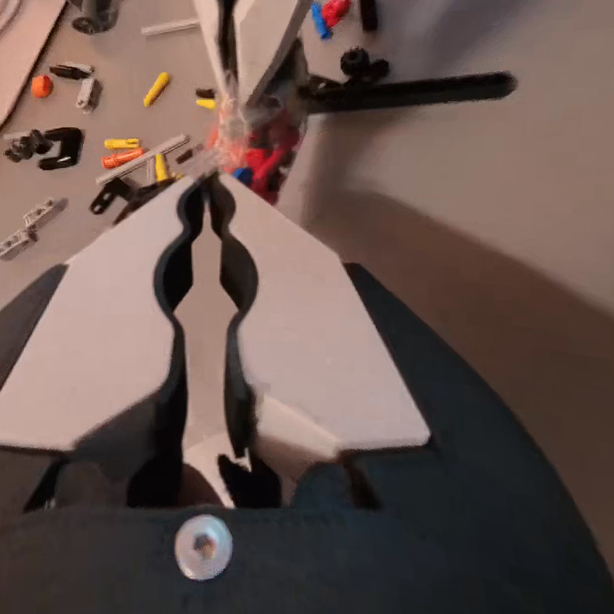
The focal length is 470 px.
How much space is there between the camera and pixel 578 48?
20.1cm

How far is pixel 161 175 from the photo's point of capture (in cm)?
22.1

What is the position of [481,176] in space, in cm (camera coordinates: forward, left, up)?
(19.7, -6.6, 5.4)

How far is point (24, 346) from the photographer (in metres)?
0.071

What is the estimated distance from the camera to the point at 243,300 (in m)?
0.104

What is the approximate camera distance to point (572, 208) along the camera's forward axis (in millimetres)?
190

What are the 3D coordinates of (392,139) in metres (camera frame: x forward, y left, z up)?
(0.208, -0.035, 0.075)

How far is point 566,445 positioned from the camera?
17.6 centimetres

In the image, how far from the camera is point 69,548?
0.050m

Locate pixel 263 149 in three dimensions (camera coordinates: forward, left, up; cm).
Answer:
(15.3, 1.6, 5.4)

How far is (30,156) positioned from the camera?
0.247 meters

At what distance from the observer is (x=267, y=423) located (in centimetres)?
7.3
